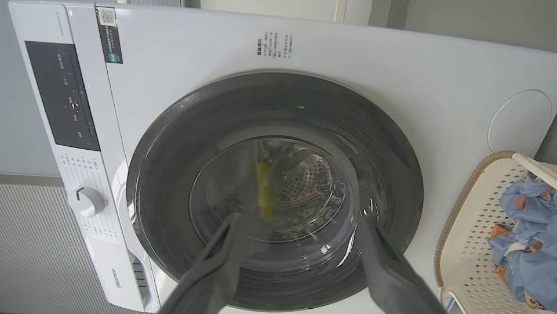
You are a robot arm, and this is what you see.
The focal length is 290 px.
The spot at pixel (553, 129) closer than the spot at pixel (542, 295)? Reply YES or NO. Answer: NO.
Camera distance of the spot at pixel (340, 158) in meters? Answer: 0.434
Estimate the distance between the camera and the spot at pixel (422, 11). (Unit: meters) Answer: 0.914
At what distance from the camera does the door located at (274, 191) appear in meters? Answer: 0.516
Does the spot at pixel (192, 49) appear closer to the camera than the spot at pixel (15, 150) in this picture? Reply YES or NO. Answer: YES.
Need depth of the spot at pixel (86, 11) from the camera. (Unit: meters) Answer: 0.357
